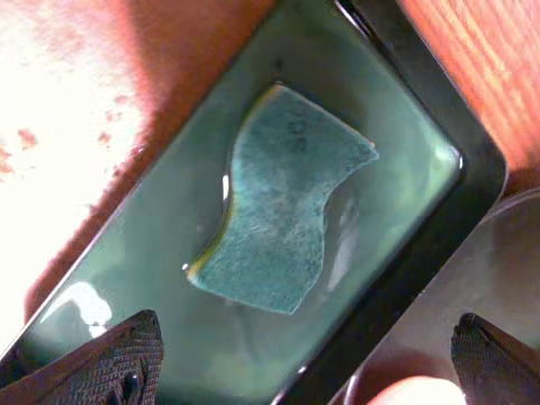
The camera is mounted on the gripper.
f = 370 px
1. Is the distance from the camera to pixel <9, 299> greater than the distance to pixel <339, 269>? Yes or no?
No.
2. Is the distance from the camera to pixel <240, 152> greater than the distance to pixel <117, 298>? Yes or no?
No.
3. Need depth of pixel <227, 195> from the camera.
213 mm.
